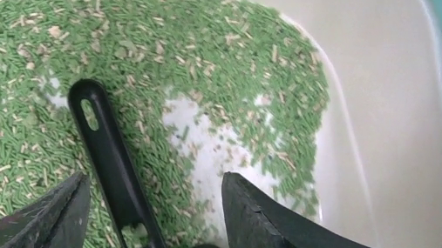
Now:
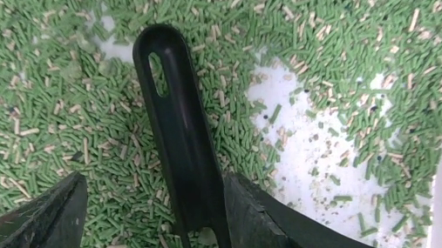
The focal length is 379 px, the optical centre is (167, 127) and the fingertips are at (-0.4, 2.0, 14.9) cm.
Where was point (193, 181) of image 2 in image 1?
[124, 190]
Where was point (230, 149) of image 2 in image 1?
[151, 163]
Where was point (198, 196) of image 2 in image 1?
[128, 201]
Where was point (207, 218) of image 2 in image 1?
[136, 217]
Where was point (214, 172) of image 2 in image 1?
[135, 182]
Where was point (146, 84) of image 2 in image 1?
[78, 122]
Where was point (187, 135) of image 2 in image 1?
[115, 156]
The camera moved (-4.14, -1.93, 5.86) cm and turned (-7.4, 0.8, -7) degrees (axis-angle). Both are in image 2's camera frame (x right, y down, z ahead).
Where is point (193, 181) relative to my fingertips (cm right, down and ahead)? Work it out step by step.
Same point in image 1: (124, 190)
Lens distortion: small
Without the rotation = (124, 190) rotated by (7.4, -0.8, 7) degrees = (115, 135)
Shift in x = 115 - 193 = -78 px
Pixels from centre = 115 - 167 = -52 px
Depth = (focal length * move right - pixels from centre * move ahead) / shift = (379 * (-4.14) - (-52) * 5.86) / (-78) = (-1569.06 - (-304.72)) / (-78) = -1264.34 / (-78) = 16.2 cm
Right of the camera = (x - centre x) * depth / focal length = (193 - 167) * 16.2 / 379 = 1.1 cm
Down from the camera = (y - centre y) * depth / focal length = (181 - 127) * 16.2 / 379 = 2.3 cm
Offset = (right, down, depth) - fingertips = (1.1, 2.3, 16.2) - (-0.4, 2.0, 14.9) = (1.5, 0.3, 1.3) cm
Between the fingers? maybe
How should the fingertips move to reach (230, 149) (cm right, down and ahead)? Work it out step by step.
Same point in image 1: (151, 163)
Lens distortion: small
Without the rotation = (151, 163) rotated by (7.4, -0.8, 7) degrees = (144, 112)
Shift in x = 144 - 230 = -86 px
Pixels from centre = 144 - 167 = -23 px
Depth = (focal length * move right - pixels from centre * move ahead) / shift = (379 * (-4.14) - (-23) * 5.86) / (-86) = (-1569.06 - (-134.78)) / (-86) = -1434.28 / (-86) = 16.7 cm
Right of the camera = (x - centre x) * depth / focal length = (230 - 167) * 16.7 / 379 = 2.8 cm
Down from the camera = (y - centre y) * depth / focal length = (149 - 127) * 16.7 / 379 = 1.0 cm
Offset = (right, down, depth) - fingertips = (2.8, 1.0, 16.7) - (-0.4, 2.0, 14.9) = (3.2, -1.0, 1.8) cm
Between the fingers? no
